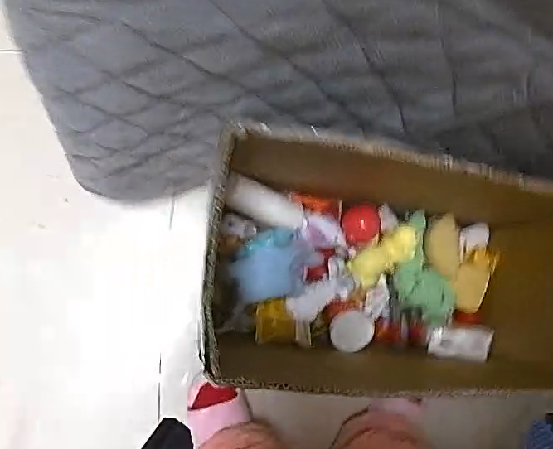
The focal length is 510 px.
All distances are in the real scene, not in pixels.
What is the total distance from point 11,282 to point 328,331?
46.3 cm

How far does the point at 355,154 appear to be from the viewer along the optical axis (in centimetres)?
39.6

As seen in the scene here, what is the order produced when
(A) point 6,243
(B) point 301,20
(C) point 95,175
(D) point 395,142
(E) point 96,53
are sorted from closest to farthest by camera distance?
(B) point 301,20 → (E) point 96,53 → (D) point 395,142 → (C) point 95,175 → (A) point 6,243

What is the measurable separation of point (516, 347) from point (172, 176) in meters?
0.467

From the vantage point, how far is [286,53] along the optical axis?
0.308 m

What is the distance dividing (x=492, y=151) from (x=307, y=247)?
262 millimetres

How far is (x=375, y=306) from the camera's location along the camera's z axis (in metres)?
0.627

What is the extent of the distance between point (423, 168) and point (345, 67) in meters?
0.121

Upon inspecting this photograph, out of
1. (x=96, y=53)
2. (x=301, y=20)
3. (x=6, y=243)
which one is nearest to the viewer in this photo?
(x=301, y=20)

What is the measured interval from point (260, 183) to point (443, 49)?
0.353 m

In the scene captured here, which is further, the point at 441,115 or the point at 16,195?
the point at 16,195

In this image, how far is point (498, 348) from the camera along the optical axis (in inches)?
23.63

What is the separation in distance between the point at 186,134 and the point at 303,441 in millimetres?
477

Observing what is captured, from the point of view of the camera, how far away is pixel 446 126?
389 millimetres

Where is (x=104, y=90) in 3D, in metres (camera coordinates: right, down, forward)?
(-0.132, -0.102, 0.363)

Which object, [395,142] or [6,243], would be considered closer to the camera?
[395,142]

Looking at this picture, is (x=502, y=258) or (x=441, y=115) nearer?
(x=441, y=115)

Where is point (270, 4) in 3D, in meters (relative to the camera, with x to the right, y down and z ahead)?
(-0.007, -0.116, 0.253)

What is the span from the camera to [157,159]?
0.527m

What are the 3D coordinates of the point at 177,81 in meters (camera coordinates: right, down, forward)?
(-0.072, -0.103, 0.353)

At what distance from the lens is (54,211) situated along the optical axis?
27.39 inches

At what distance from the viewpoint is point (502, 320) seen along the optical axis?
1.977 ft

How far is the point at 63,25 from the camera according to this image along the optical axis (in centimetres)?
27.7
